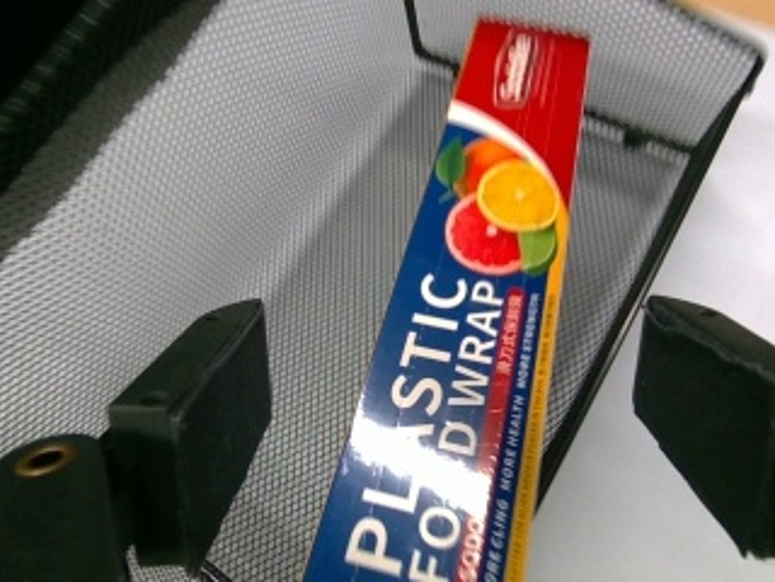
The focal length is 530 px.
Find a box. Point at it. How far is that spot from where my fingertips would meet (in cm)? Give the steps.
Where the fingertips would meet: at (450, 321), depth ≈ 11.2 cm
Box: at (429, 510), depth ≈ 13.2 cm
Ahead = object depth - fingertip depth = 13.2 - 11.2 = 2.0 cm
Right of the fingertips ≈ -0.3 cm
Down from the fingertips ≈ 4.9 cm
Straight-line distance = √(ahead² + right² + down²) = √(2.0² + (-0.3)² + 4.9²) = 5.3 cm
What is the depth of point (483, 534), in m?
0.129
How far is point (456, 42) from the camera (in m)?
0.294
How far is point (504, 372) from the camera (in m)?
0.148
